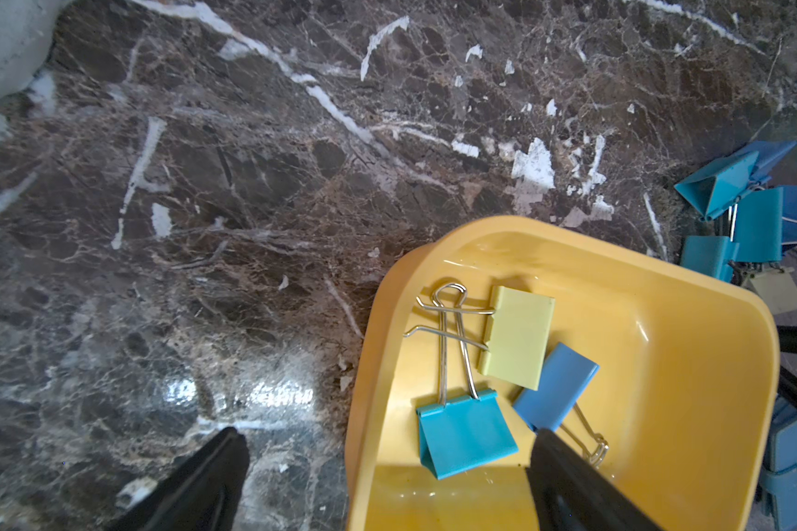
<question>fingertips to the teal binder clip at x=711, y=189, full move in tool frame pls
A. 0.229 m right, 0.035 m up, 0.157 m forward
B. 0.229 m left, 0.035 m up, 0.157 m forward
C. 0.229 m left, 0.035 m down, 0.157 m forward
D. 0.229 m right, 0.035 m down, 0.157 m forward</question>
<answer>A. 0.229 m right, 0.035 m up, 0.157 m forward</answer>
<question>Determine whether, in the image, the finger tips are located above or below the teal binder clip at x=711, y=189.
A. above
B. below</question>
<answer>B. below</answer>
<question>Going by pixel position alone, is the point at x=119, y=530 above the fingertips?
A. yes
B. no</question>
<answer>B. no</answer>
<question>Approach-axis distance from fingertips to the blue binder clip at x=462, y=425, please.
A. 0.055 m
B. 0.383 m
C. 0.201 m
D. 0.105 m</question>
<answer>A. 0.055 m</answer>
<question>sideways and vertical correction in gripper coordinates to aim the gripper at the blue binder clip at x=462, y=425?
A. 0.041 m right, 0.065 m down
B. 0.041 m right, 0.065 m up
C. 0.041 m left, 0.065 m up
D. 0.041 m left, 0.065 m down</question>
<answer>A. 0.041 m right, 0.065 m down</answer>
